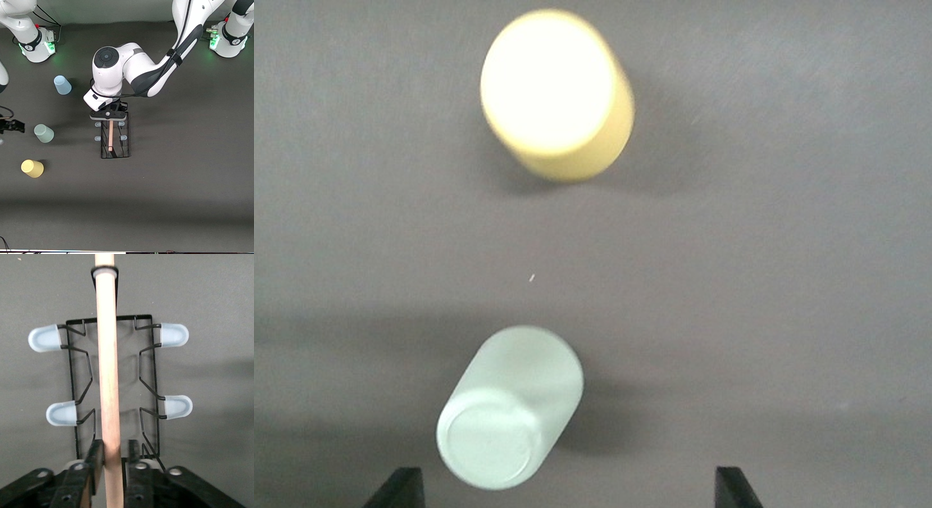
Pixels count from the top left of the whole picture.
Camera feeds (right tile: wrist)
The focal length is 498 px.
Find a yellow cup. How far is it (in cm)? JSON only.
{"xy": [558, 94], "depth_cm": 21.0}
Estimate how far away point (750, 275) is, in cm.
30.8
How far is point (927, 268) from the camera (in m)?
0.301
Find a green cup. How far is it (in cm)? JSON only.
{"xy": [510, 408], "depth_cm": 23.4}
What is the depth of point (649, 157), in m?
0.296
